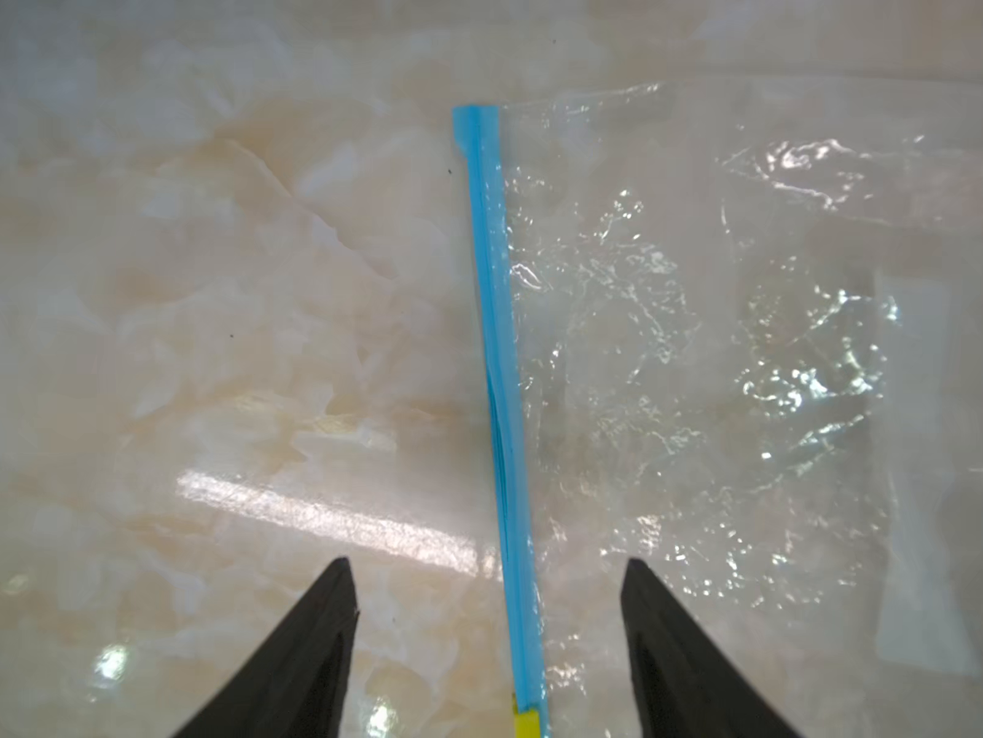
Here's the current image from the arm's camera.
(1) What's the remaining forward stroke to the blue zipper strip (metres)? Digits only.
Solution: 0.097
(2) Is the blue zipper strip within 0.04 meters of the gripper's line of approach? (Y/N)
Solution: N
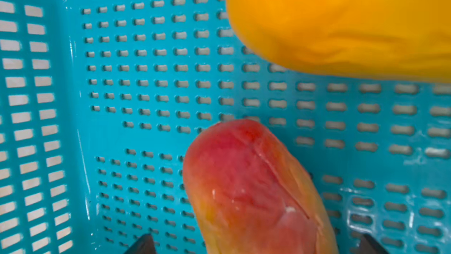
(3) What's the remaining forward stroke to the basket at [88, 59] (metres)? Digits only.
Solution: 0.104
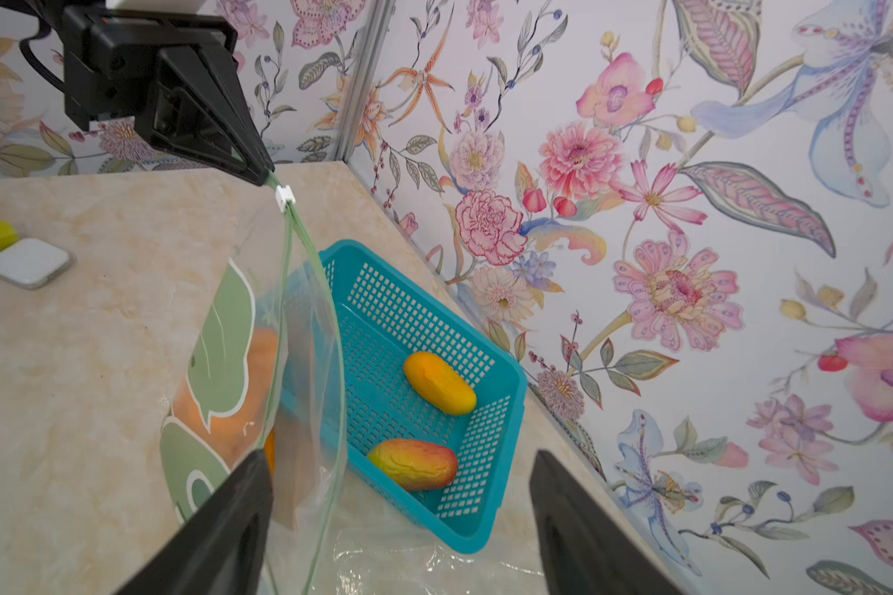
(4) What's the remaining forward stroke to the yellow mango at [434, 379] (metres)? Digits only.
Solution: 0.347
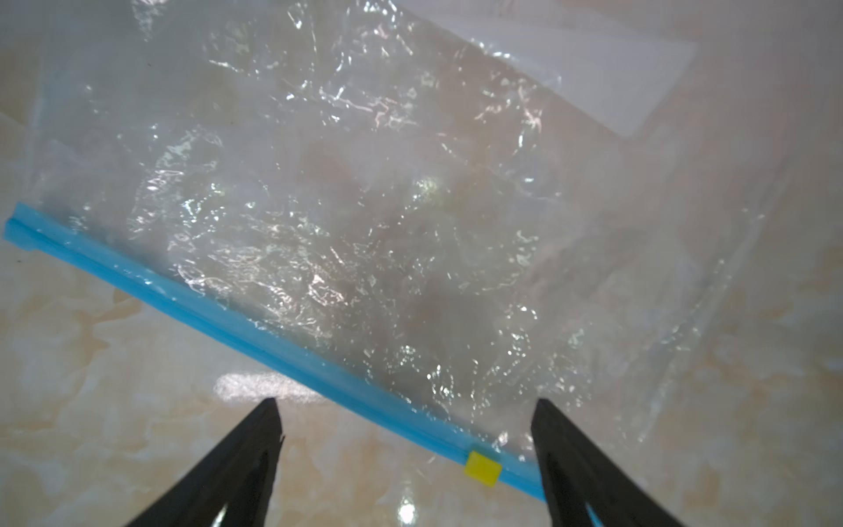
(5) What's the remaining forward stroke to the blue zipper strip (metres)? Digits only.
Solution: 0.035
